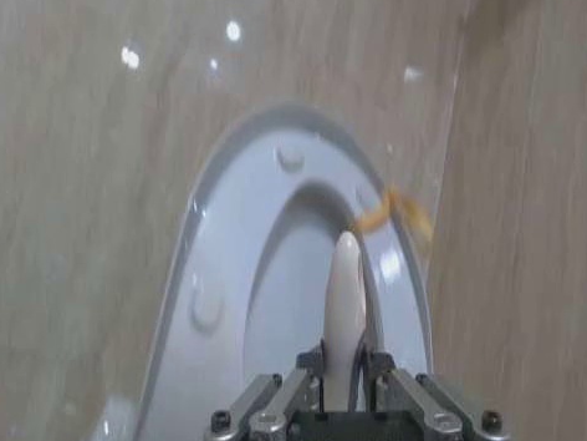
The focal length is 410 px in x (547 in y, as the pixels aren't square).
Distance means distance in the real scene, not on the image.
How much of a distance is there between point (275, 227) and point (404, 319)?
0.217 metres

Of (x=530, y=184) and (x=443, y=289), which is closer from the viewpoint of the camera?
(x=530, y=184)

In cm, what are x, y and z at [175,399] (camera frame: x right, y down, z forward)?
(-12.0, 13.7, 41.8)

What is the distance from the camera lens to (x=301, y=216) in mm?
603

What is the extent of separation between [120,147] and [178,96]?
0.431 feet

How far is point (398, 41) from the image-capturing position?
1064 mm

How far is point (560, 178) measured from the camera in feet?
2.570

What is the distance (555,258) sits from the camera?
74.7 cm

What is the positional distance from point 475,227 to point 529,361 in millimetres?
287

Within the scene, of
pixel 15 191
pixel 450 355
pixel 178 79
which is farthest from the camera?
pixel 450 355

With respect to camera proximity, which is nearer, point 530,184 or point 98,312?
point 98,312

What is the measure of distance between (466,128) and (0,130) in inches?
39.95

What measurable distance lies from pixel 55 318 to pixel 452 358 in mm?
800

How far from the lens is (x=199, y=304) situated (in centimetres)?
44.5

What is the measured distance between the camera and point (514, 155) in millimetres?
904

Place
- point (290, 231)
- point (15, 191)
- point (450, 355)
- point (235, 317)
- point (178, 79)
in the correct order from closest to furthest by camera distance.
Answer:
point (235, 317), point (290, 231), point (15, 191), point (178, 79), point (450, 355)

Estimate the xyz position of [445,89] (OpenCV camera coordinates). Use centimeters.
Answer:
(43.5, -28.2, 112.9)

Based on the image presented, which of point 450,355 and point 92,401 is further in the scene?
point 450,355

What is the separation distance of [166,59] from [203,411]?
21.78 inches

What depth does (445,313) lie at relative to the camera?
37.93 inches

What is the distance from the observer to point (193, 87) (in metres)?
0.817

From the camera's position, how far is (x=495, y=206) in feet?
2.997

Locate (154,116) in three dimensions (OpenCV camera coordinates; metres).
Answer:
(-0.258, -0.145, 0.781)
